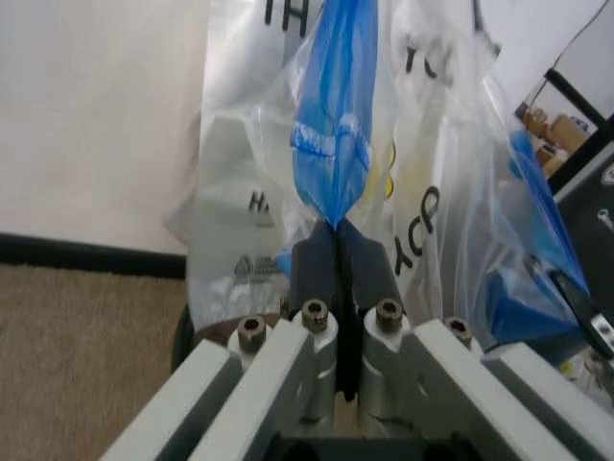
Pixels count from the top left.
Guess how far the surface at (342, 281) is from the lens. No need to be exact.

108 mm

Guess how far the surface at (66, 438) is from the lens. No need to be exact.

426 mm

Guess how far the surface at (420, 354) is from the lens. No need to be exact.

73 mm

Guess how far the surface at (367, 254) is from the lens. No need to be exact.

114 mm

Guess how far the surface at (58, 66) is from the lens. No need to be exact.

355 mm

